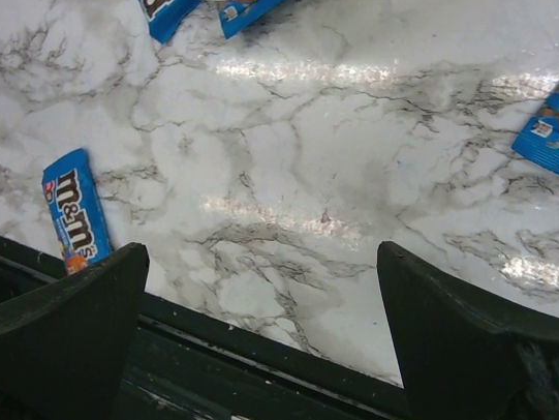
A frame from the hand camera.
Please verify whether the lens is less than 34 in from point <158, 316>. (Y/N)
Y.
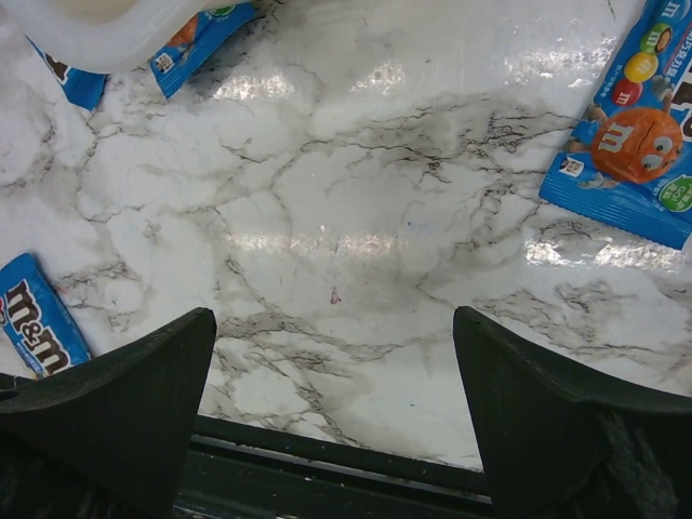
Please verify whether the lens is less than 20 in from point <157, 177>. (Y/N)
Y.
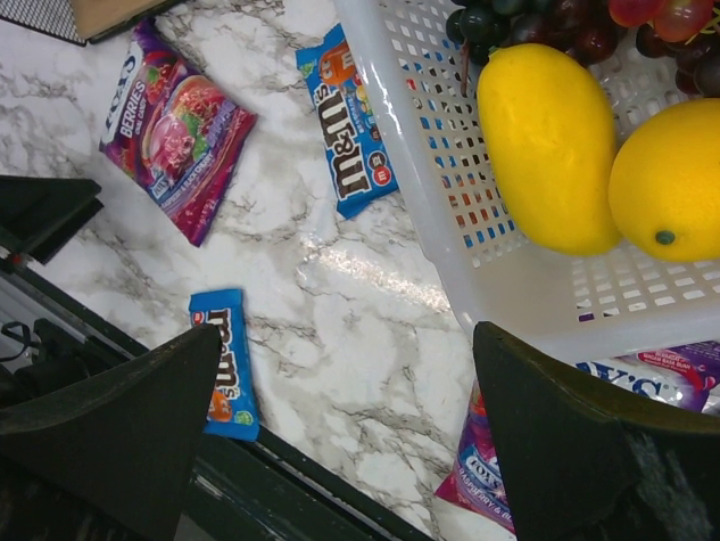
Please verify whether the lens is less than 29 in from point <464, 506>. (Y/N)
Y.
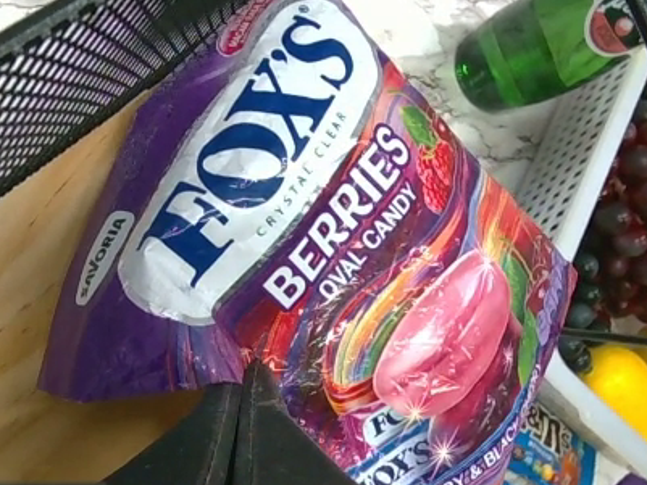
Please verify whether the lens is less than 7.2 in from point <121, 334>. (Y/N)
Y.
